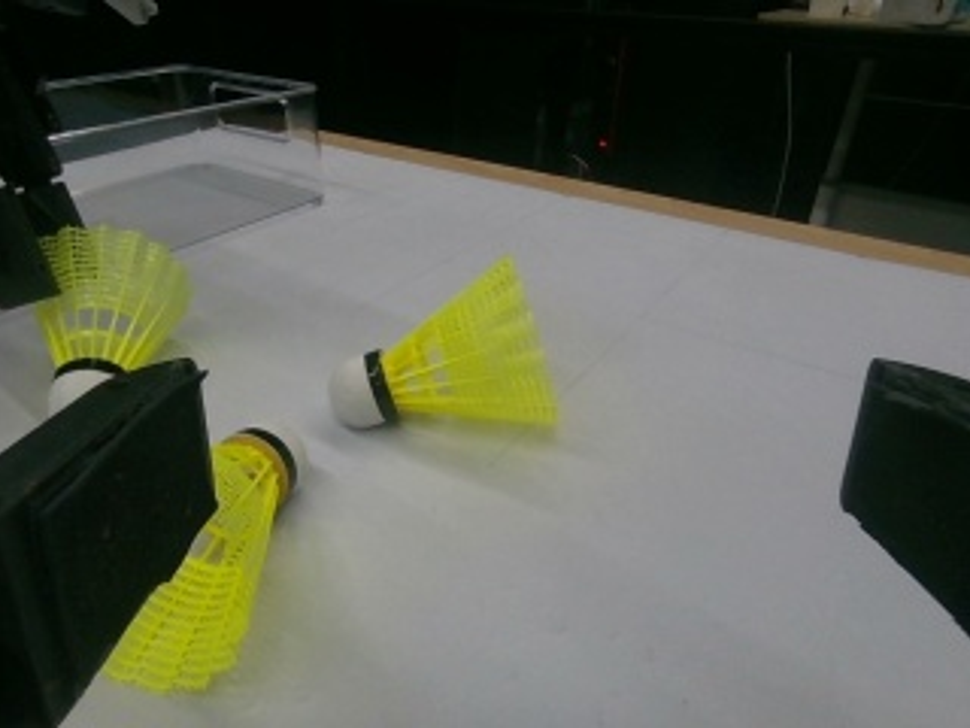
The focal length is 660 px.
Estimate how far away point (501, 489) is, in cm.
22.2
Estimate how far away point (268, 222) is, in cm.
42.9
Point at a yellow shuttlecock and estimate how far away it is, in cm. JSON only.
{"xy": [186, 632], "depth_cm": 14.7}
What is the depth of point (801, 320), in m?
0.323
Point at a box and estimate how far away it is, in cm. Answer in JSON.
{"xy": [186, 144], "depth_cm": 36.8}
